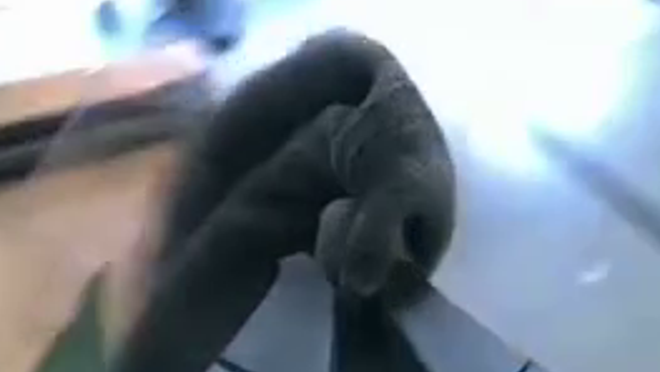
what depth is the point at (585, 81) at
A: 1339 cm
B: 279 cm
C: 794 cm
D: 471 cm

B

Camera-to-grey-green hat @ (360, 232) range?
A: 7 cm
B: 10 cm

B

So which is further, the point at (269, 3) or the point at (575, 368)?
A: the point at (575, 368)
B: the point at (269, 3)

B

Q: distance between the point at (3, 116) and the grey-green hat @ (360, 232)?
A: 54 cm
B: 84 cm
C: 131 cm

B

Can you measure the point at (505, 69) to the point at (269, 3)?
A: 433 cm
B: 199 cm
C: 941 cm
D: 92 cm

D

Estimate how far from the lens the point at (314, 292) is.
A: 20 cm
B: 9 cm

B

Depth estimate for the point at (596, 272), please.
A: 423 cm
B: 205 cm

B

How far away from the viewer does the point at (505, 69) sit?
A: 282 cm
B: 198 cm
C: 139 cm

A

